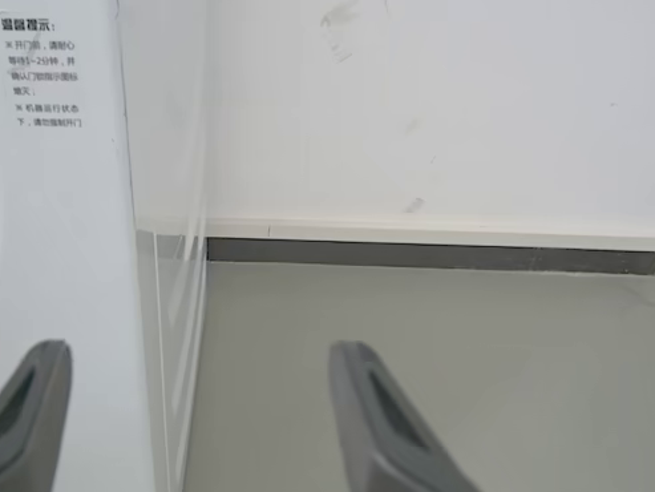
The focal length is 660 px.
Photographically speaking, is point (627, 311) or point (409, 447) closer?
point (409, 447)

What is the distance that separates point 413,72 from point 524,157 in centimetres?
19.8

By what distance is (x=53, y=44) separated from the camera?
0.866ft

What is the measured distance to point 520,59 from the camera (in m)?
0.901

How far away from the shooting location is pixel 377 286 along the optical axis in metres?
1.011

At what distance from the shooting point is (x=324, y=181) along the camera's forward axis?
0.970 meters

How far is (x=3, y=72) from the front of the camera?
0.875ft

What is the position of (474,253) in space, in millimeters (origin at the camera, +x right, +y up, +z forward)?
(212, -13, 1045)

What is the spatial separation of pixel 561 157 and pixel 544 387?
316mm

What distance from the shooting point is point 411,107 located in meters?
0.922

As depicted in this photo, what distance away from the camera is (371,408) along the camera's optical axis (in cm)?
9.9

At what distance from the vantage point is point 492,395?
0.841m

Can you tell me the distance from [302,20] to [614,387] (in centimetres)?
59.5

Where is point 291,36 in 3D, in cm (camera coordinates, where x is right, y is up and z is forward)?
(-5.0, 26.2, 86.4)

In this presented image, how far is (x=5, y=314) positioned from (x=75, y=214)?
80 millimetres

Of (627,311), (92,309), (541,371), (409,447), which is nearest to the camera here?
(409,447)

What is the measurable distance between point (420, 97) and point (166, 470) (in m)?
0.615

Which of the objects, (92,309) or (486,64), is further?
(486,64)

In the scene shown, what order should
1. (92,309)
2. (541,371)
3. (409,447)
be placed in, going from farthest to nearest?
(541,371), (92,309), (409,447)

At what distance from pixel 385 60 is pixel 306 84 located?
0.102 metres

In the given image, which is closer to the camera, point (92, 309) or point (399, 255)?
point (92, 309)

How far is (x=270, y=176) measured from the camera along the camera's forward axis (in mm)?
959

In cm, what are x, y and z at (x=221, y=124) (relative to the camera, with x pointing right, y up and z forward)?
(-14.8, 16.8, 91.5)
